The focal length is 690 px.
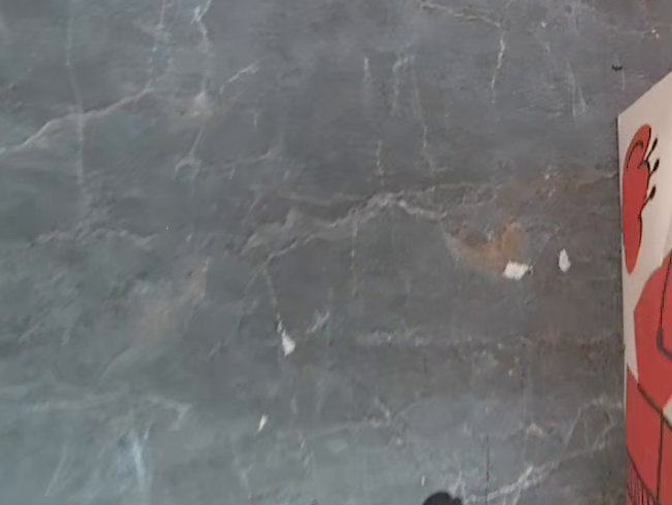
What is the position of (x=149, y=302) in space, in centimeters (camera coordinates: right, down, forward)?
(-3.8, 0.9, 18.3)

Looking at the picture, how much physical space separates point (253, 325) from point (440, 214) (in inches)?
2.01

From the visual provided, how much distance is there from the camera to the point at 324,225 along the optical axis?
187 millimetres

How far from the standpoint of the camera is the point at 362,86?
19.3 cm

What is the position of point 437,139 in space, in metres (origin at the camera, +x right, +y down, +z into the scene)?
(0.028, -0.029, 0.191)

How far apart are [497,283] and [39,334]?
0.101 meters

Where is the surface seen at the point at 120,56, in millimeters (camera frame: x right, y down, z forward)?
(-49, -46, 192)

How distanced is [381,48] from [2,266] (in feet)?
0.315

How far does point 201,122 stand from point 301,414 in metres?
0.071

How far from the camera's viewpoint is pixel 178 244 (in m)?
0.185

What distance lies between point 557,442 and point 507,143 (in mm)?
77

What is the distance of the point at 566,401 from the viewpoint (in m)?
0.181

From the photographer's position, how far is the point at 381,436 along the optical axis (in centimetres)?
18.0

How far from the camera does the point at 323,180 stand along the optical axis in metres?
0.189

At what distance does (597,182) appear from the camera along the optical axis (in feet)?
0.625

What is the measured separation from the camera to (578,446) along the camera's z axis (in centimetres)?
18.0

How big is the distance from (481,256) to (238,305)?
60 millimetres

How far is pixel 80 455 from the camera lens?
0.585 ft
